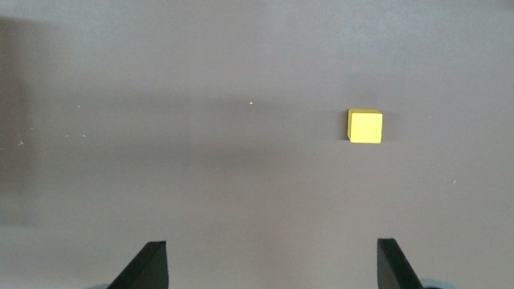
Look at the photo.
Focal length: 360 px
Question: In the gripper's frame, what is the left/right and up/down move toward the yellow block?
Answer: 12.5 cm right, 0.3 cm up

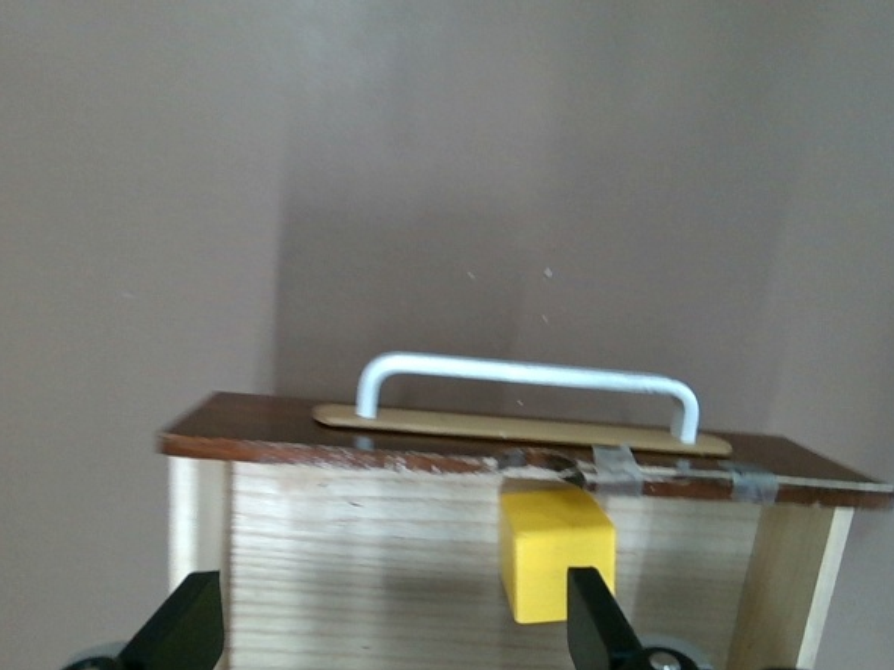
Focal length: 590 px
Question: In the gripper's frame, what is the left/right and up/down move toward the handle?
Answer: 0.8 cm left, 4.8 cm up

